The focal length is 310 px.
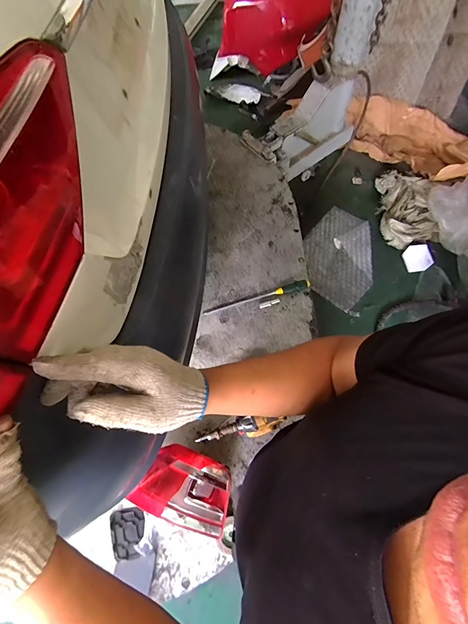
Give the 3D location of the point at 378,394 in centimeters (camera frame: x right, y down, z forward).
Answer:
(12.7, 7.3, 27.6)

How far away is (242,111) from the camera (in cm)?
236.4

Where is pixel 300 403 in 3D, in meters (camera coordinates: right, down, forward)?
(0.089, 0.122, 0.420)

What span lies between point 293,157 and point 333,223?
0.516 m

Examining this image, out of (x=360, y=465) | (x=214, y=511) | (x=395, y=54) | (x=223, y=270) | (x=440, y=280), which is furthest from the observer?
(x=395, y=54)

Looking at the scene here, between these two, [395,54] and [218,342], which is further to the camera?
[395,54]

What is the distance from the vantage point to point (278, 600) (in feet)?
0.791

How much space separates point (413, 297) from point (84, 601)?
1852mm

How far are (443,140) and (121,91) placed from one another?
2314mm

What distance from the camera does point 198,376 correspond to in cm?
35.8

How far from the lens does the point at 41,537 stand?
26.7cm

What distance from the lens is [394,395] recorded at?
26.2cm

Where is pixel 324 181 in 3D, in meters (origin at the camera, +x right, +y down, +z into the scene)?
(0.594, -0.858, 2.062)

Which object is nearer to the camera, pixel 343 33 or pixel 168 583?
pixel 168 583

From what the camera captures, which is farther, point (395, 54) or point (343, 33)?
point (395, 54)

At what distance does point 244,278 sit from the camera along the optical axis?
1203mm

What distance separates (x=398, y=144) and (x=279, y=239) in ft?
4.782

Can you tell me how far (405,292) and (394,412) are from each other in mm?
1698

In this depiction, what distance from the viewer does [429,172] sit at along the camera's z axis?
194.0cm

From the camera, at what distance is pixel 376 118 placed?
2125 millimetres

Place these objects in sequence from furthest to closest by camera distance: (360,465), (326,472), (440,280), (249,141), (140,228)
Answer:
(440,280)
(249,141)
(140,228)
(326,472)
(360,465)

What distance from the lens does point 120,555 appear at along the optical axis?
2.783 feet

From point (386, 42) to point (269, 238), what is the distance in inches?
68.18
